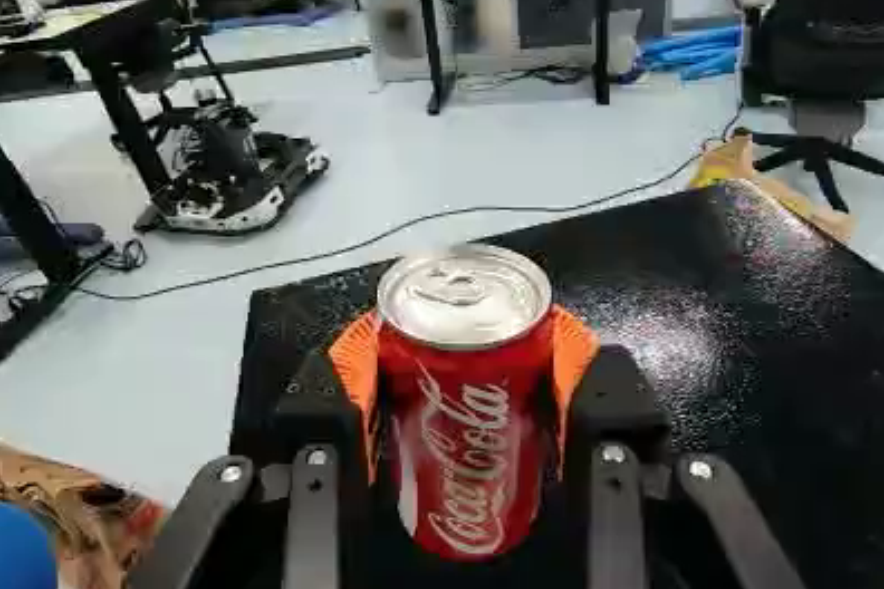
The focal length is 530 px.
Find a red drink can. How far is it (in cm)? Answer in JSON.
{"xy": [472, 494], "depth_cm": 16.0}
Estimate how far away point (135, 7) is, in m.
2.00
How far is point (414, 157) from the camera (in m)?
2.43
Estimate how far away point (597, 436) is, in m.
0.12
